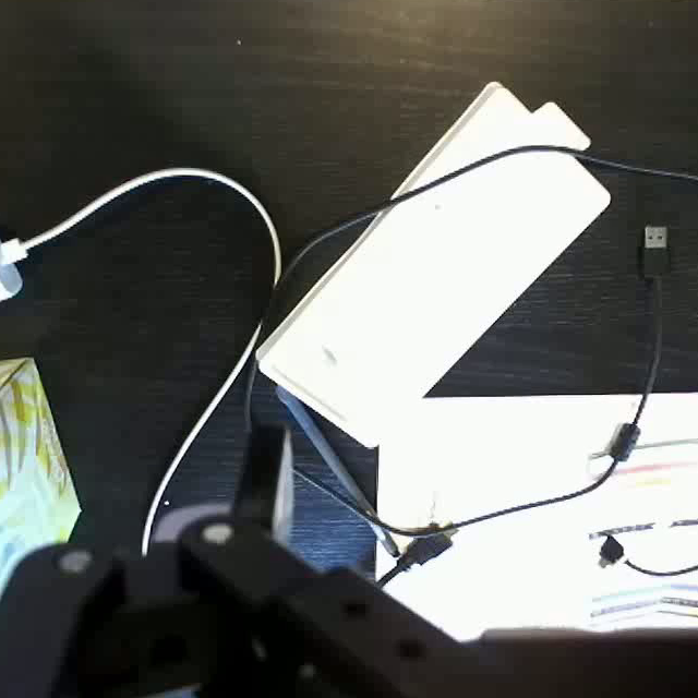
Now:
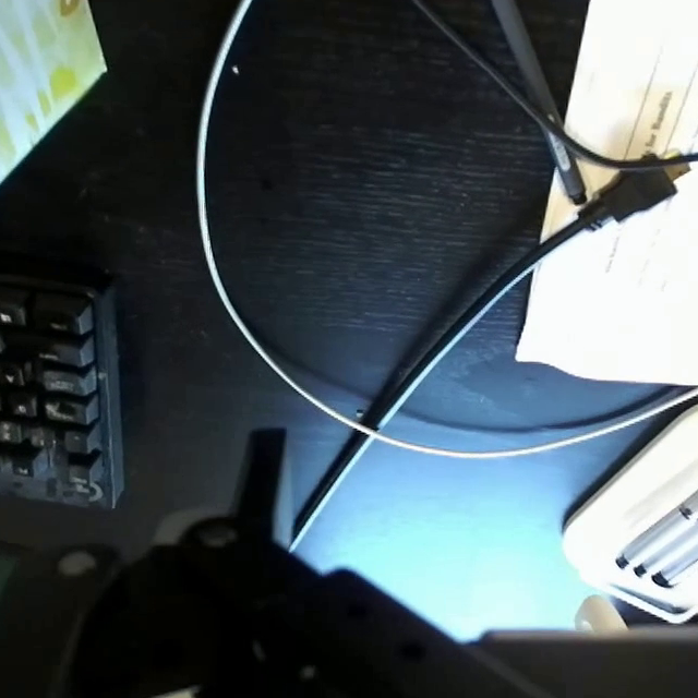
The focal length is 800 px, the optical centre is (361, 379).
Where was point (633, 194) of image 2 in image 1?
[426, 549]
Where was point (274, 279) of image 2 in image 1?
hidden
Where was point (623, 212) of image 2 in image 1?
[422, 559]
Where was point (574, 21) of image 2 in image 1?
[371, 459]
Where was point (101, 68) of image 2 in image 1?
[78, 511]
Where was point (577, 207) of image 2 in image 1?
[395, 559]
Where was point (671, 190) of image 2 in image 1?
[449, 543]
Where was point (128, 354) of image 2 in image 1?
hidden
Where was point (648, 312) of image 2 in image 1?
[455, 614]
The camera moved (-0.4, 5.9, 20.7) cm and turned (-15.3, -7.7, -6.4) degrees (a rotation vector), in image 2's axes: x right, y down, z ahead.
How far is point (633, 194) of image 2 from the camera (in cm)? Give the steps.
Same point in image 1: (426, 549)
Lens distortion: small
Corrected for the turn = (426, 549) rotated by (15.3, 7.7, 6.4) degrees = (526, 346)
Disparity in y = 346 − 194 = 152 px
Pixels from centre = 346 − 379 = -33 px
Depth = (focal length × move down − pixels from centre × move ahead) / disparity = (800 × 5.9 − (-33) × 20.7) / 152 = (4720 − (-683.1)) / 152 = 5403.1 / 152 = 35.5 cm
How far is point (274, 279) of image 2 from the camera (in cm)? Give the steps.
Same point in image 1: hidden, so can't triangulate
Depth ≈ 41.0 cm
